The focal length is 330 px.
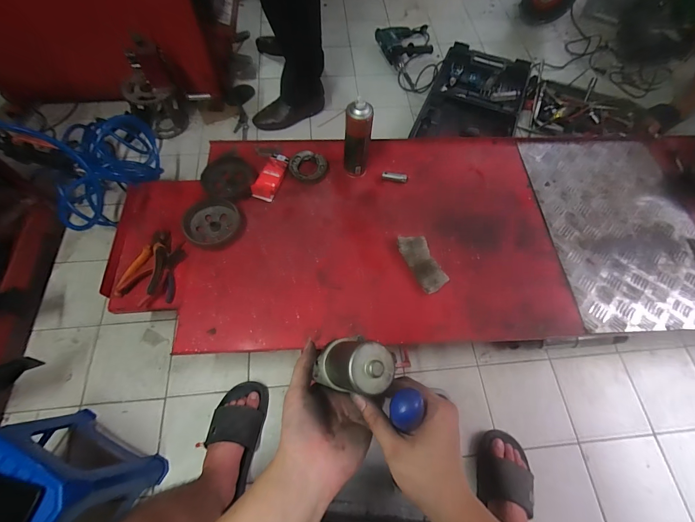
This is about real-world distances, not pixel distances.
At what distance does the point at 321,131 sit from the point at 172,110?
0.55m

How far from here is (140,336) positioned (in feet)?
2.93

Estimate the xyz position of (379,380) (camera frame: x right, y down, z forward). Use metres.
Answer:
(0.029, 0.109, 0.303)

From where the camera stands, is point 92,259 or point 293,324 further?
point 92,259

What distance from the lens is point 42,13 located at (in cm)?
101.6

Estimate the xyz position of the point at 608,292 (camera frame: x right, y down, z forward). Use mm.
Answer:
(626, 77, 795)

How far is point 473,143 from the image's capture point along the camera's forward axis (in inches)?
40.44

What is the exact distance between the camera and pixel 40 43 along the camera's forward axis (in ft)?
3.49

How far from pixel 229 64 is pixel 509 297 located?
126.5cm

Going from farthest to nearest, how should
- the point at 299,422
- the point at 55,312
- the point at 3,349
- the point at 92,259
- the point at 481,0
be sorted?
1. the point at 481,0
2. the point at 92,259
3. the point at 55,312
4. the point at 3,349
5. the point at 299,422

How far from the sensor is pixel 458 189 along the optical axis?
898mm

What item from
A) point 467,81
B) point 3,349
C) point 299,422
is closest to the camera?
point 299,422

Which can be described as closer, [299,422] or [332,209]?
[299,422]

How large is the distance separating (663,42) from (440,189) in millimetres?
1375

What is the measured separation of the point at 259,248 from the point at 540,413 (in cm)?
83.2

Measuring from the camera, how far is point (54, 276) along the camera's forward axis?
3.104 ft

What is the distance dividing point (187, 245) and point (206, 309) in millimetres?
177

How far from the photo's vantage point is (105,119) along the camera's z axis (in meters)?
1.17

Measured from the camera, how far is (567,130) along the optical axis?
1273 millimetres

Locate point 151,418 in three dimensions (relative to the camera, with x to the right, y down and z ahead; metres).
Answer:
(-0.486, 0.389, 0.819)

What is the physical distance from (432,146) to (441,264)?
0.44m

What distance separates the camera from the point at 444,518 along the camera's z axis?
279 mm

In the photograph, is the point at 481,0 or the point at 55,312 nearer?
the point at 55,312
